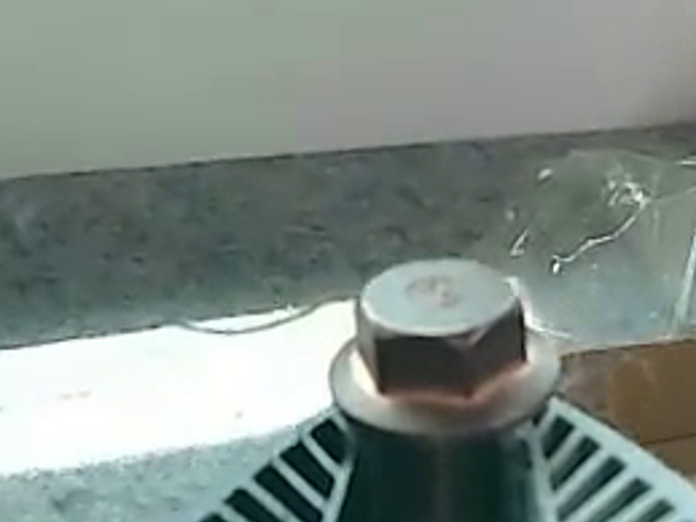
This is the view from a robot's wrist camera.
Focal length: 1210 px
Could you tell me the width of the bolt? roughly 16 mm
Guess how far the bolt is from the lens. roughly 108 mm
